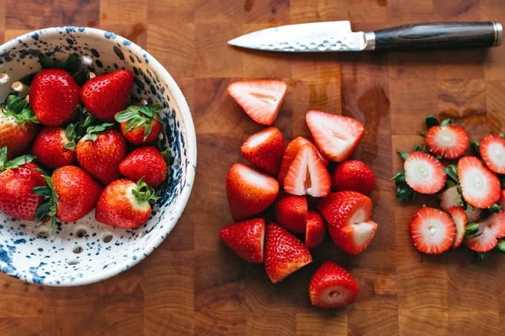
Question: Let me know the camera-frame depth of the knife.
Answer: around 647 millimeters

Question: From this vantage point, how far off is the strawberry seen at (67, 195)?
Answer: around 566 millimeters

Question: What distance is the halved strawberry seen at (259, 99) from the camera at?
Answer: around 647 millimeters

